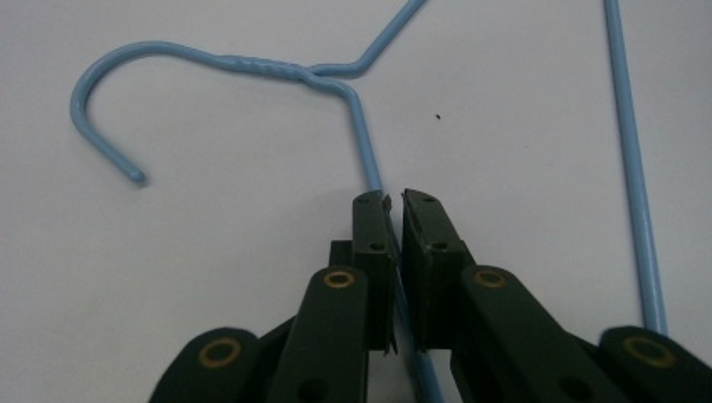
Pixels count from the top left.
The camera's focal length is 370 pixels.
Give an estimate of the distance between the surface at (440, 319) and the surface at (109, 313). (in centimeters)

9.2 cm

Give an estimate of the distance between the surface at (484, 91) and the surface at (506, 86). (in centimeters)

0.9 cm

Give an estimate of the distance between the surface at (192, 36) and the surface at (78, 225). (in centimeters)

8.3 cm

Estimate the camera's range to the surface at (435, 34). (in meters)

0.144 m

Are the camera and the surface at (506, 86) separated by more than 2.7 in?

Yes

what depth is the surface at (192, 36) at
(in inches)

5.7 in

